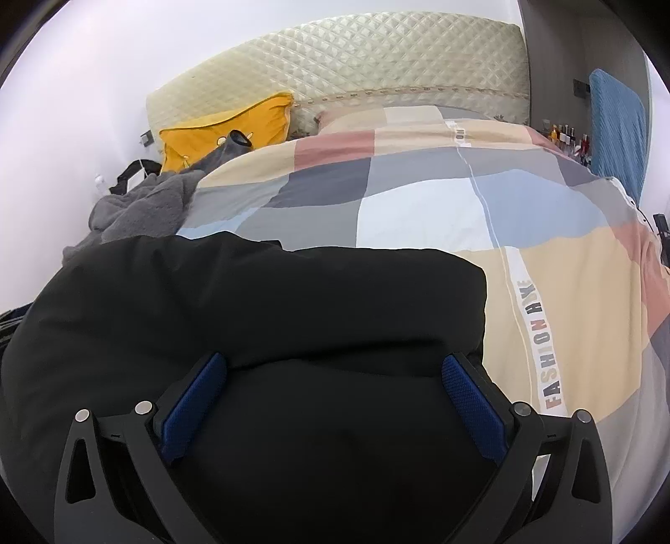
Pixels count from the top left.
pixel (253,400) z distance from camera: 97 millimetres
pixel (533,166) z distance from camera: 361 millimetres
pixel (341,178)/pixel (248,405) farther from lens: pixel (341,178)
pixel (274,152)-to-pixel (183,133) depth gap: 262 millimetres
pixel (341,178) ↔ pixel (248,405) distance: 445 millimetres
depth reading for pixel (237,215): 455 millimetres
direct distance pixel (274,152)–pixel (237,215): 215 millimetres
